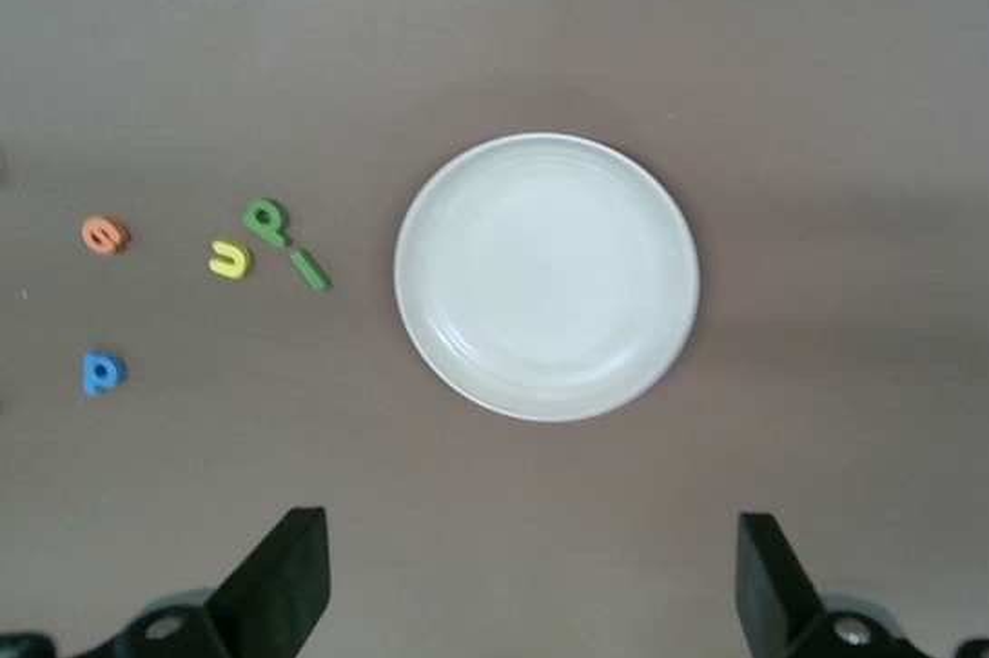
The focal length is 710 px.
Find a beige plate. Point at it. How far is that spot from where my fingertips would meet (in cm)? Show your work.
Where the fingertips would meet: pixel (539, 528), depth ≈ 16.4 cm
Beige plate: pixel (547, 278), depth ≈ 48.3 cm
Ahead = object depth - fingertip depth = 48.3 - 16.4 = 31.9 cm
Right of the fingertips ≈ -1.5 cm
Down from the fingertips ≈ -5.6 cm
Total distance = sqrt(ahead^2 + right^2 + down^2) = sqrt(31.9^2 + (-1.5)^2 + (-5.6)^2) = 32.4 cm
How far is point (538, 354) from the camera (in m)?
0.501
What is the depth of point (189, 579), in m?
0.583
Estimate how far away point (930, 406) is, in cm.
49.7
